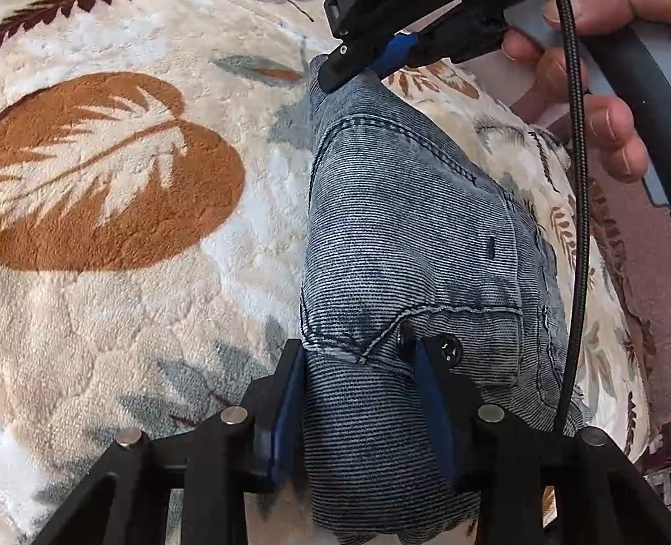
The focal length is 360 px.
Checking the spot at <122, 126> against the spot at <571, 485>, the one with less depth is the spot at <571, 485>.
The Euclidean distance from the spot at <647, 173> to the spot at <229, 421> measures 141 mm.
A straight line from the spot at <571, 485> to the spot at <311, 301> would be 97 mm long.
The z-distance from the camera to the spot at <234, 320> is 124 mm.
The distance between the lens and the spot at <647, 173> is 77 mm.
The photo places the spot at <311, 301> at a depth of 121 mm.
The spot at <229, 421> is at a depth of 76 mm.
